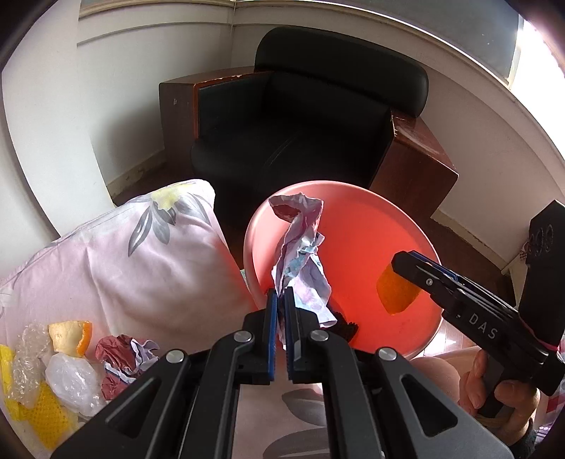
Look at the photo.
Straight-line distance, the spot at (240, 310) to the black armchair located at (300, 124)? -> 82.0 cm
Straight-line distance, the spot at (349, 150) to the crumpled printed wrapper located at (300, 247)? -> 70.3 cm
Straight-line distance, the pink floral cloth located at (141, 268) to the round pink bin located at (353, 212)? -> 27.1 cm
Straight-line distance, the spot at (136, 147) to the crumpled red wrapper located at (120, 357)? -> 113.8 cm
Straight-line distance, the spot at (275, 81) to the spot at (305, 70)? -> 14.1 cm
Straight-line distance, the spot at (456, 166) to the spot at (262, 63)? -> 113.5 cm
